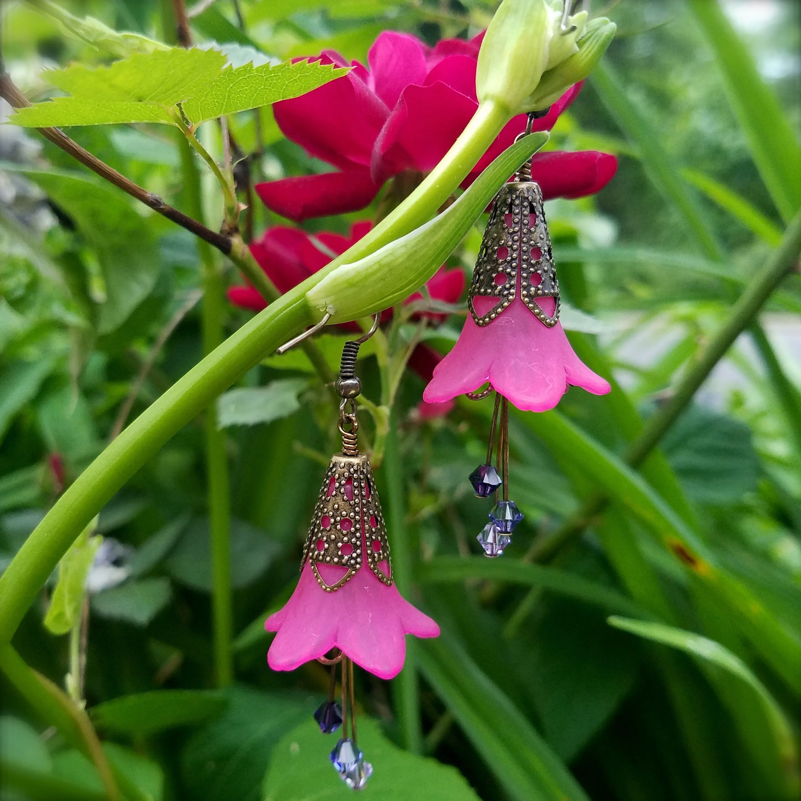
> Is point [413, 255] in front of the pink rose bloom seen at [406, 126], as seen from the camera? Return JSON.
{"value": true}
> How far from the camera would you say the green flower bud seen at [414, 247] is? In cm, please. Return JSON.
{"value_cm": 12.1}
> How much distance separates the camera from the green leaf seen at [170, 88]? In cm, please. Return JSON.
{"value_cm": 12.9}
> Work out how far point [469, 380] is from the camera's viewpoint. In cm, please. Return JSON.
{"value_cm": 14.0}
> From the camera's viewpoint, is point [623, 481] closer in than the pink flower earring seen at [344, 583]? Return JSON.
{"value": false}
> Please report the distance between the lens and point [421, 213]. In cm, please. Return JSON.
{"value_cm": 12.6}
